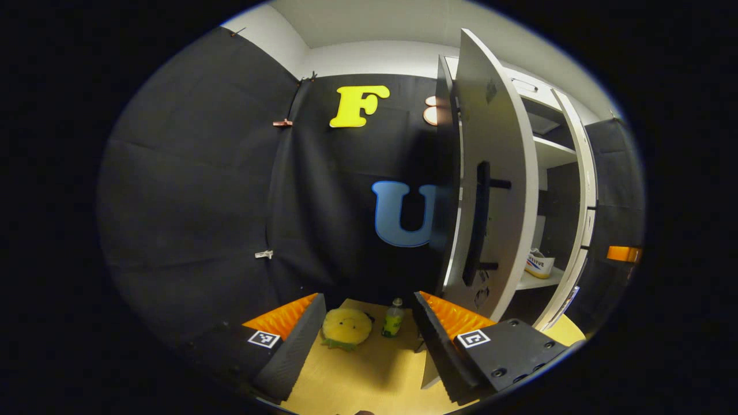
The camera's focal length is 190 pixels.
**Question:** Measure the yellow plush toy at pixel (346, 327) to the small bottle at pixel (392, 318), straight line. I need it in inches. Number only.
**Answer:** 6.4

**Question:** Check whether the distance from the camera to the yellow plush toy at pixel (346, 327) is below 30in. Answer yes or no.
**Answer:** Yes

**Question:** Does the small bottle at pixel (392, 318) lie farther from the camera than pixel (347, 174)? Answer yes or no.
**Answer:** No

**Question:** depth check: pixel (340, 138) vs pixel (258, 248), which is farther
**Answer:** pixel (340, 138)

**Question:** Say the depth of pixel (386, 343). I need it in inches. Number only.
**Answer:** 19.2

**Question:** Tell me the distance from the camera to pixel (382, 119). I need it in inches. Number only.
**Answer:** 30.3

**Question:** How much is the distance from pixel (358, 224) to pixel (340, 138) (inches)? Number only.
**Answer:** 18.2

**Question:** If you stretched a string from pixel (382, 119) straight to pixel (347, 174), how long would it be (inches)? Number only.
**Answer:** 13.4

